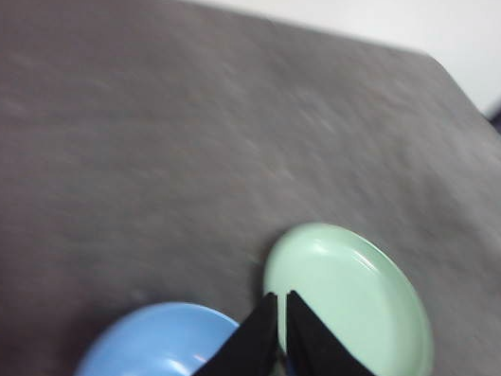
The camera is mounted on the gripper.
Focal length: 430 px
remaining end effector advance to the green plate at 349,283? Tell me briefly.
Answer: 317 mm from the fingertips.
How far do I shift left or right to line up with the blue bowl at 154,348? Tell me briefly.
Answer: Around 99 mm to the left.
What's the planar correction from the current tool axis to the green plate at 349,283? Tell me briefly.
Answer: Go 75 mm to the right and 186 mm down.
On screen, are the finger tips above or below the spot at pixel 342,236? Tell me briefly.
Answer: In the picture, the finger tips are below the spot at pixel 342,236.
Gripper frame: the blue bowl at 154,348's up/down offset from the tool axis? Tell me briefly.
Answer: Nudge it 150 mm down.
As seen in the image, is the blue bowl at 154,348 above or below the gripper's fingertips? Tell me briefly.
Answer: The blue bowl at 154,348 appears below the gripper's fingertips in the image.
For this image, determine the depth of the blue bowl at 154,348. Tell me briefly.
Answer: 330 mm from the camera.
